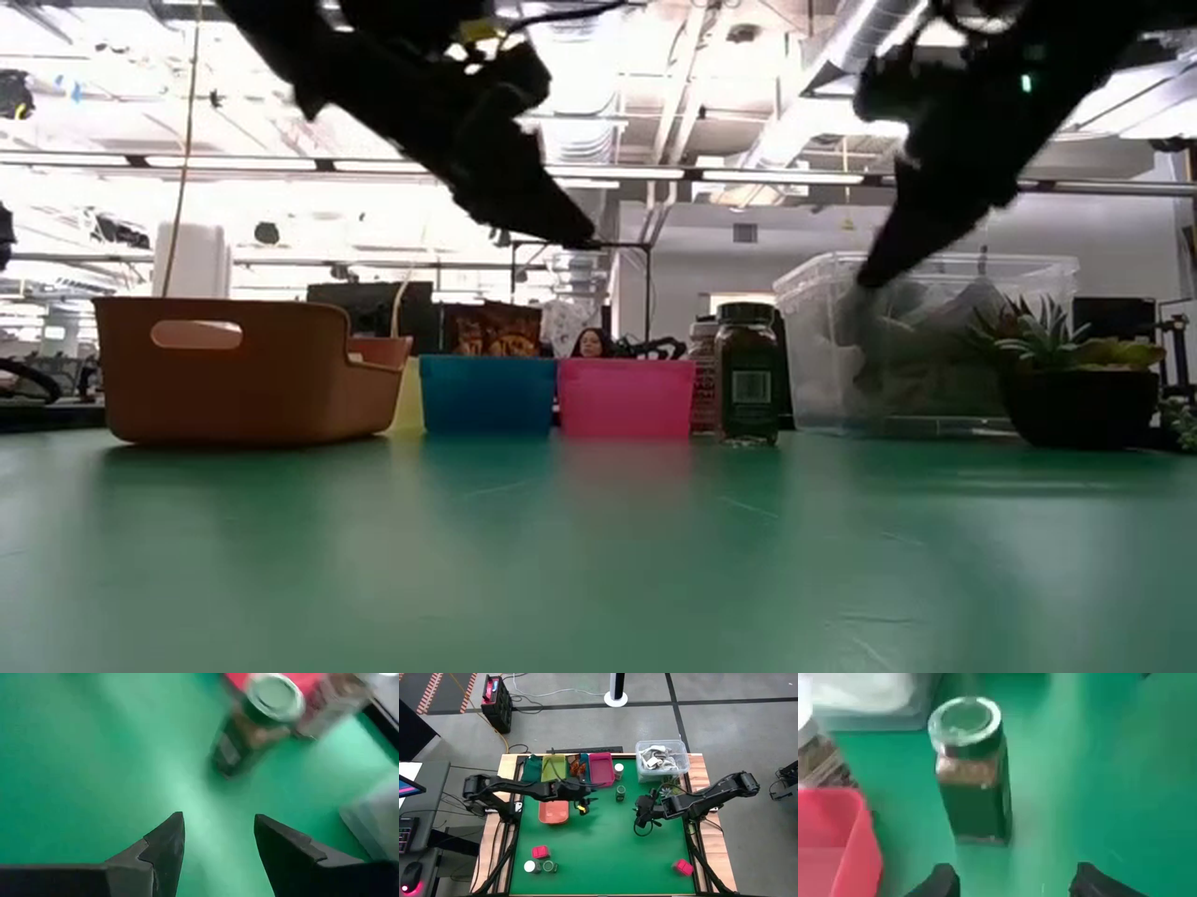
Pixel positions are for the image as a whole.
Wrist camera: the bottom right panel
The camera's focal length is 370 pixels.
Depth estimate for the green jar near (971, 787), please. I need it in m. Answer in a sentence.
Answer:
The green jar near (971, 787) lies at roughly 0.23 meters from the camera.
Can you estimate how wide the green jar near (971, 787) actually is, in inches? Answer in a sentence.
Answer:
The breadth of the green jar near (971, 787) is about 2 inches.
